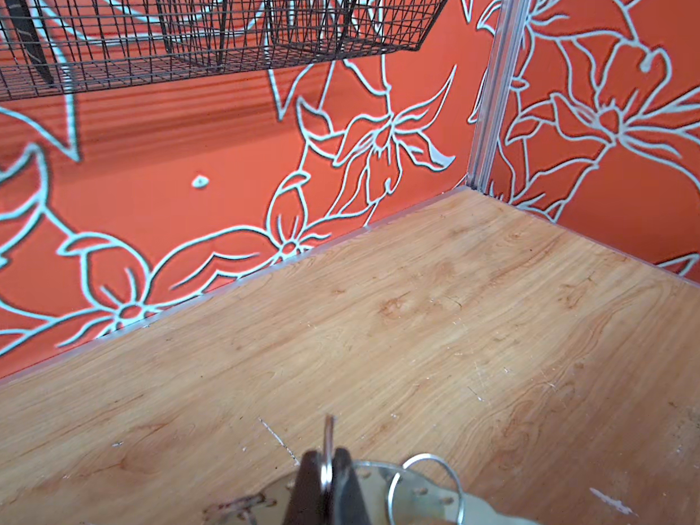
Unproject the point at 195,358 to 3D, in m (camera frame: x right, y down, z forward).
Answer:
(-0.171, 0.098, 0.410)

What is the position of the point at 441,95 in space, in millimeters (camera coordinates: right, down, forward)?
(157, -274, 670)

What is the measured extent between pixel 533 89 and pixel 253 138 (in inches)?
20.75

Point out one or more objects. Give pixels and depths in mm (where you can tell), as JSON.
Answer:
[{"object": "wooden table", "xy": [537, 337], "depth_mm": 459}, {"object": "keyring", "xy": [460, 512]}, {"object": "wire ring", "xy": [390, 497]}]

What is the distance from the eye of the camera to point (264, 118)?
472 millimetres

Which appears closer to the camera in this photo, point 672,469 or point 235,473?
point 235,473

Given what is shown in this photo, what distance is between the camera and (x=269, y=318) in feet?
1.527

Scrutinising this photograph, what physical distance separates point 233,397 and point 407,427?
0.170 metres

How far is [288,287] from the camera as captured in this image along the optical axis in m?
0.511

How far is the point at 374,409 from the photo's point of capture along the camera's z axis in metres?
0.373

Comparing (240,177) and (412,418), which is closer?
(412,418)

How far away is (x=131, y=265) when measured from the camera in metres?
0.441

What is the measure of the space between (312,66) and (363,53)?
135 mm

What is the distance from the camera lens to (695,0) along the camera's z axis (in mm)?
519

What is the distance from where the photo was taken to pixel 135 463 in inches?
12.58

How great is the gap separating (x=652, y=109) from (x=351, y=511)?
731 mm

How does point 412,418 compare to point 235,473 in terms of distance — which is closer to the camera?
point 235,473

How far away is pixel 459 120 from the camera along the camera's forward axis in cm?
72.9
